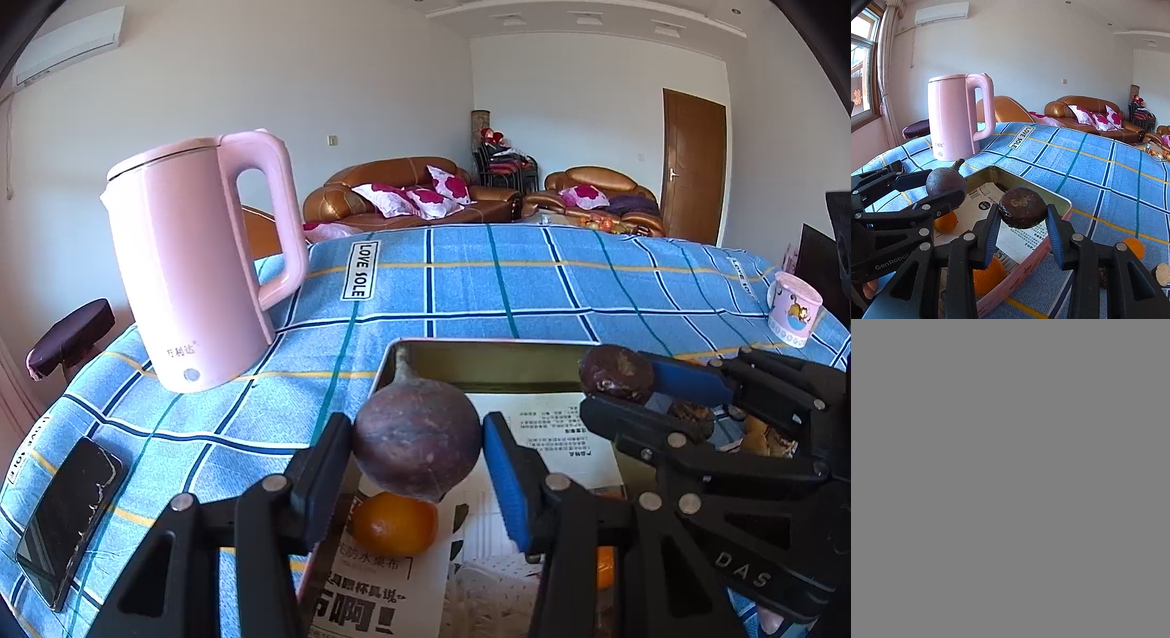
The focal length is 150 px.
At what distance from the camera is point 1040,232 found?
0.575 ft

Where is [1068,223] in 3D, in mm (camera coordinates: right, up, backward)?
(37, -41, -85)

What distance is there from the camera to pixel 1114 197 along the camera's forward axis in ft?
0.697

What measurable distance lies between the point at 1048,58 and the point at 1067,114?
1060 millimetres

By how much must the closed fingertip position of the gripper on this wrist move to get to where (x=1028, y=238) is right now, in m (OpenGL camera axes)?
(0.011, -0.054, -0.043)

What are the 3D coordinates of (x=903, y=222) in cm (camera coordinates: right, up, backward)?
(-7.8, -4.3, -8.1)

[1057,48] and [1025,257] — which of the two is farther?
[1057,48]

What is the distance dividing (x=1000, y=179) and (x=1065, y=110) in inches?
87.73

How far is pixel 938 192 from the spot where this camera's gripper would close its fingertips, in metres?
0.085

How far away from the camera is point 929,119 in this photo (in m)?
0.345

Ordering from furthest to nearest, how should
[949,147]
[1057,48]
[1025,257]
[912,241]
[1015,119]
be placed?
[1057,48] > [1015,119] > [949,147] > [1025,257] > [912,241]

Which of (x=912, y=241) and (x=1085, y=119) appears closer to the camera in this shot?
(x=912, y=241)

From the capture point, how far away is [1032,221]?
3.92 inches

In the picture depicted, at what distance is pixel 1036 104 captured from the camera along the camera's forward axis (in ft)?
7.817

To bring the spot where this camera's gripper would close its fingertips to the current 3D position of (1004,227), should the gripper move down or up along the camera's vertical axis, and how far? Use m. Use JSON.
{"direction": "down", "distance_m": 0.046}

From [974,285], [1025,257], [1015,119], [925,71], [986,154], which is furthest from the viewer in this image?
[925,71]

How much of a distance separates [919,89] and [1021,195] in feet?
7.652

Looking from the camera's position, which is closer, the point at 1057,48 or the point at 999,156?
the point at 999,156

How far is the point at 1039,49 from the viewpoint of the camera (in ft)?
6.505

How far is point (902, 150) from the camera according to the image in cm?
37.2

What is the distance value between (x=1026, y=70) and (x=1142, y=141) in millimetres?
2716

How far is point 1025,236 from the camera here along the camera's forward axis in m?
0.172

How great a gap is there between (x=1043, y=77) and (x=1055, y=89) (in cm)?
31.9

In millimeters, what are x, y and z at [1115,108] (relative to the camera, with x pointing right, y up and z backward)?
(2213, 1162, -2534)

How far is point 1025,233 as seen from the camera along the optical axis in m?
0.175

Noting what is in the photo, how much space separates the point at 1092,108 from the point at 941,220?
2877 millimetres

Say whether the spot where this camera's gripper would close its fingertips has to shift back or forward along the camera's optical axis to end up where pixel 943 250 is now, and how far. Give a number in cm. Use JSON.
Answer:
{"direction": "back", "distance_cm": 5.9}
